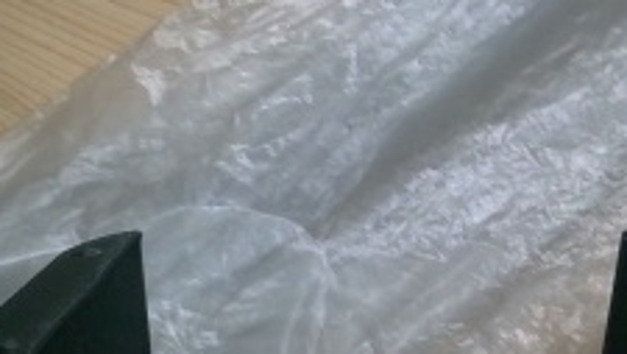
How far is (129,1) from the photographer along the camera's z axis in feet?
0.636

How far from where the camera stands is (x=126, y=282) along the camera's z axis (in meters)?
0.083

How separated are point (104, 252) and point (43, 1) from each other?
0.472 ft

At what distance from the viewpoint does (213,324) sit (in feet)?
0.392

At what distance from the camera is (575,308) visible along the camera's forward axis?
0.378 ft

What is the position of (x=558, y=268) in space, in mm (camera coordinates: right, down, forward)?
(50, 19, 120)

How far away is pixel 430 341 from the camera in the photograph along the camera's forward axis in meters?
0.114

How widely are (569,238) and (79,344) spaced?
3.82 inches

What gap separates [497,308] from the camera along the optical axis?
117 millimetres

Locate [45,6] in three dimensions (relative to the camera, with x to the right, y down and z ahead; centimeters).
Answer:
(-8.3, -5.3, 19.5)

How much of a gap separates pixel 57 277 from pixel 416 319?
0.068 m

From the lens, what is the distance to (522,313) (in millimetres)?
116

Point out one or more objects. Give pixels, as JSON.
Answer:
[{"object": "clear plastic bag", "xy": [408, 241]}]

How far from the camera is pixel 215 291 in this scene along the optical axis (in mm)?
124
